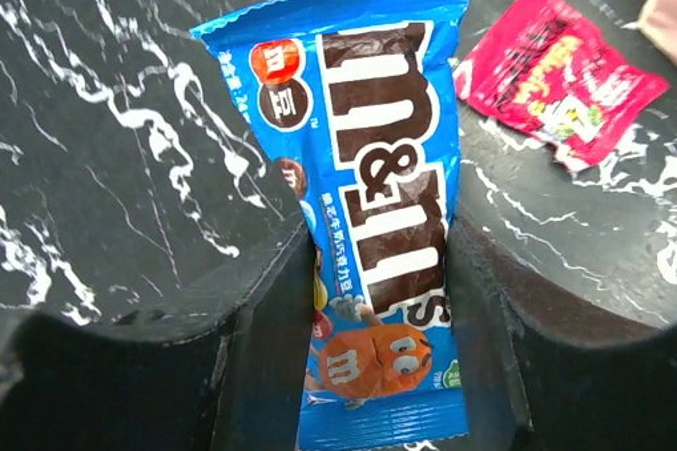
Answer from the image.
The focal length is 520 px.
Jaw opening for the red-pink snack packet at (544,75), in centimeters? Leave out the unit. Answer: 10.3
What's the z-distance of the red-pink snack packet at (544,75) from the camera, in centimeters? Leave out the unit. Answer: 31.6
